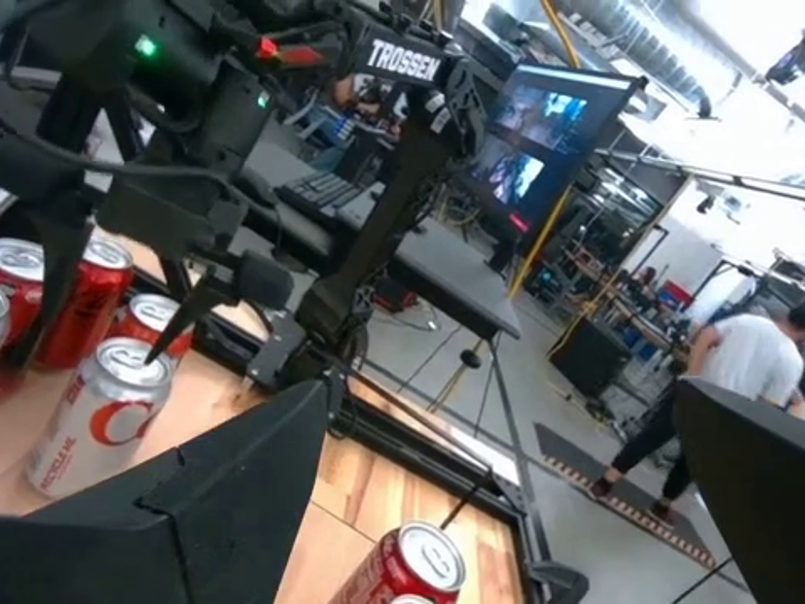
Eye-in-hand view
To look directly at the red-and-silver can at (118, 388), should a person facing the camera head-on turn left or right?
Right
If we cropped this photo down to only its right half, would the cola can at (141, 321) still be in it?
No
